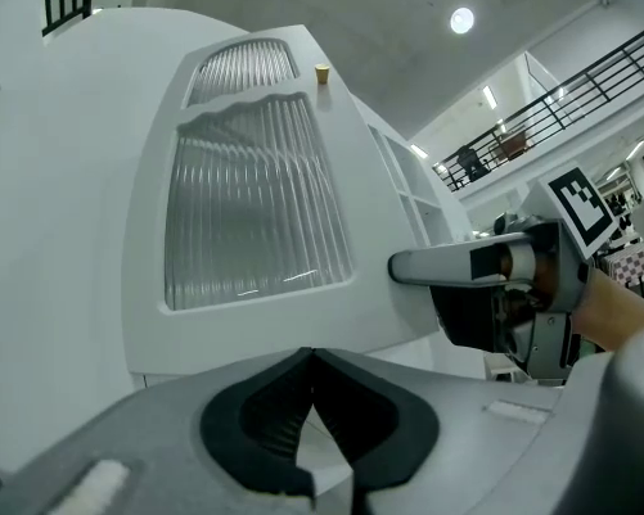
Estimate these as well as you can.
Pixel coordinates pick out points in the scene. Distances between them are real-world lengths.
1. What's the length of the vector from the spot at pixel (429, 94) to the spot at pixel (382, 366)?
549.7 centimetres
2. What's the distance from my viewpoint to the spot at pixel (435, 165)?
431.9 centimetres
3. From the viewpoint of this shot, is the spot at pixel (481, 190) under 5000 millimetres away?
Yes
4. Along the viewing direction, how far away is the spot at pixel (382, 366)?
8.2 centimetres
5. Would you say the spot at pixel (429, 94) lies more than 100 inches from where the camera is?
Yes
